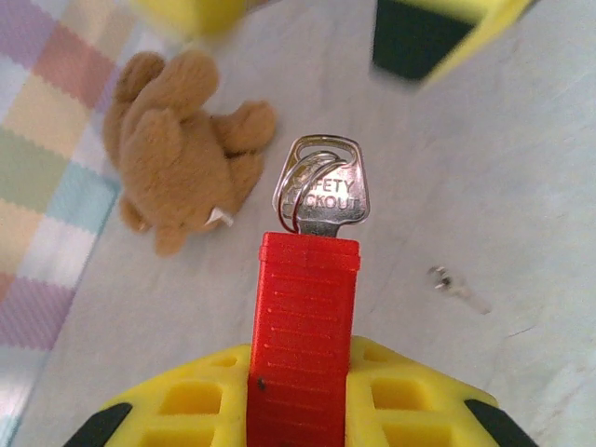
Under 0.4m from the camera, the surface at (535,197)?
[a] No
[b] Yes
b

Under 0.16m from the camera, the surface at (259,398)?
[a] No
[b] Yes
b

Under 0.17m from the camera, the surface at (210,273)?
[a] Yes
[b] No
b

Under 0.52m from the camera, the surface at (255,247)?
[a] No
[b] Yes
b

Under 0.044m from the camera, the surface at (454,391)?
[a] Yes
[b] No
b

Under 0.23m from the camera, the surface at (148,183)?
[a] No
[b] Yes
a

